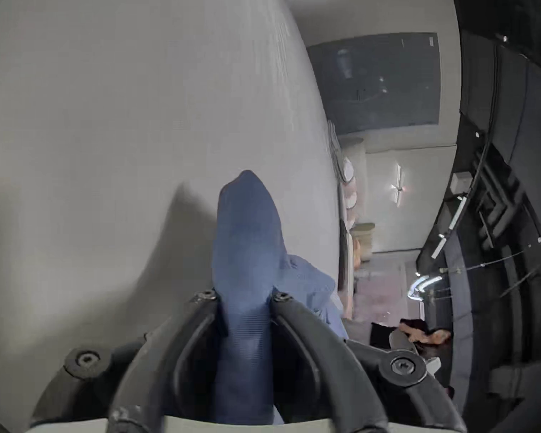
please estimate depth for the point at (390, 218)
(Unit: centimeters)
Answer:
425
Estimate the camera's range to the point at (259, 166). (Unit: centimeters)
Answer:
25
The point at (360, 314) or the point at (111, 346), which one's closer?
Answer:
point at (111, 346)
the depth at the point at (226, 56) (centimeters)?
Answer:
19
